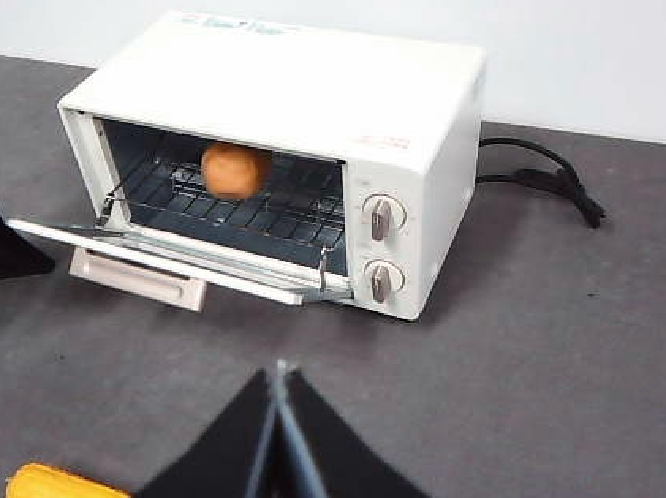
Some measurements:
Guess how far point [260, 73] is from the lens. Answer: 0.673 m.
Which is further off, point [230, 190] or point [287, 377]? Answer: Point [230, 190].
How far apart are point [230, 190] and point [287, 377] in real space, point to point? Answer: 0.553 m.
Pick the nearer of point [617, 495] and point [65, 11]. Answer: Point [617, 495].
